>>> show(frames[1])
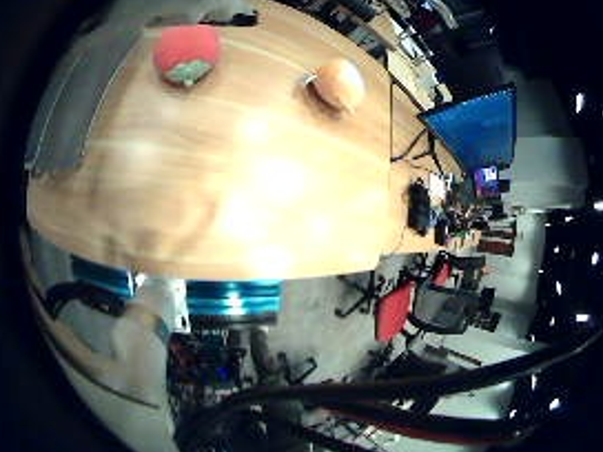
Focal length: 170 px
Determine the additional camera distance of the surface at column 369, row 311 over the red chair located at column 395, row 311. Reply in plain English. Just about 0.544 meters.
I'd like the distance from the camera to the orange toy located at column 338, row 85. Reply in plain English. Estimated at 0.245 meters.
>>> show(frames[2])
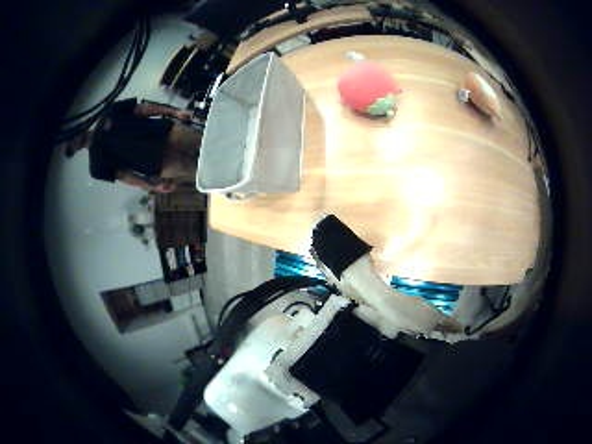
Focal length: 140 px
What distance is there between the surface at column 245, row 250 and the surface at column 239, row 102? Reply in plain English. roughly 1.533 meters
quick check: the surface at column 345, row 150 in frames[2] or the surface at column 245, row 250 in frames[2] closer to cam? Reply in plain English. Looks like the surface at column 345, row 150 in frames[2].
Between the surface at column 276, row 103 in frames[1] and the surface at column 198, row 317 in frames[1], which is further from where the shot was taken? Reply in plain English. It would be the surface at column 198, row 317 in frames[1].
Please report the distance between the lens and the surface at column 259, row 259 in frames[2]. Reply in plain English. Approximately 1.481 meters.
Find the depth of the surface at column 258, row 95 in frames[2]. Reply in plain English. About 0.348 meters from the camera.
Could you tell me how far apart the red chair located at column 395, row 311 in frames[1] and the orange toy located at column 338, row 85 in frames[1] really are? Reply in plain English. approx 1.377 meters
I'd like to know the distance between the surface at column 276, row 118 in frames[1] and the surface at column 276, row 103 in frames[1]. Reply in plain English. ~0.037 meters
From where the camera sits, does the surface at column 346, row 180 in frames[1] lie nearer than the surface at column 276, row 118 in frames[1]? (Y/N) N
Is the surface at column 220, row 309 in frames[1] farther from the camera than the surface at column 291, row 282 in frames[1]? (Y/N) N
